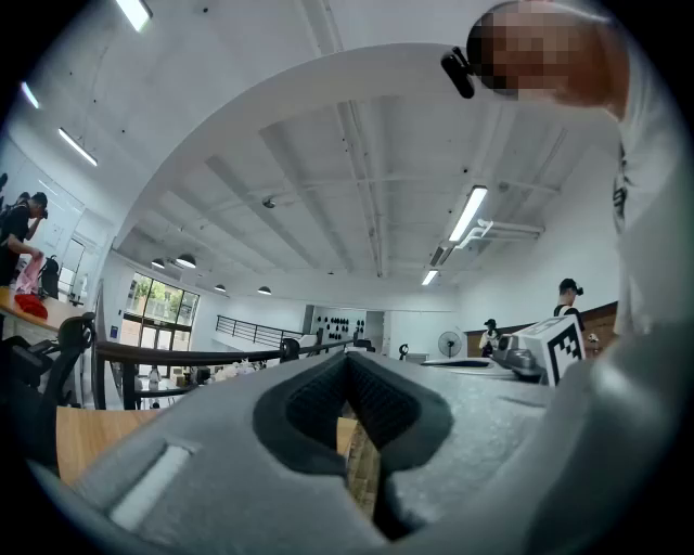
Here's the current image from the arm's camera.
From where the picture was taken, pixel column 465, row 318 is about 4.95 meters away.
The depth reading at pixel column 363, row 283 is 6.42 meters.
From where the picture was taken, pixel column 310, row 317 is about 6.52 meters away.
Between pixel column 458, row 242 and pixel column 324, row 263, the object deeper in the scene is pixel column 324, row 263.
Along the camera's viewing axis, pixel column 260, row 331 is 6.28 meters out.
